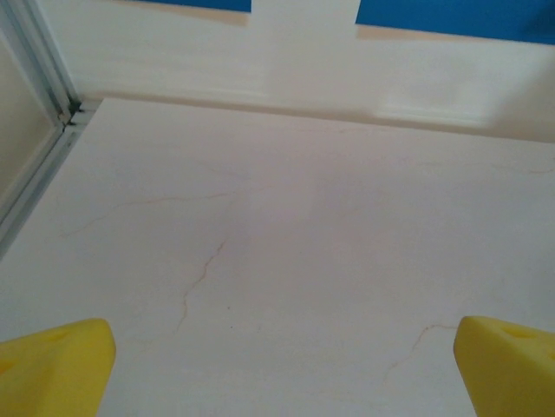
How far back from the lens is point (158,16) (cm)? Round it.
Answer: around 41 centimeters
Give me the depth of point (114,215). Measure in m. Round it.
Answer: around 0.36 meters
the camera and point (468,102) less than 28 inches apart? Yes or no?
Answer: yes
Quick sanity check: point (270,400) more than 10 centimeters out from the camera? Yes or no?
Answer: yes
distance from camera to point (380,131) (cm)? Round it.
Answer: around 48 centimeters
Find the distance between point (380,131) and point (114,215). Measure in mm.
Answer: around 361 millimeters
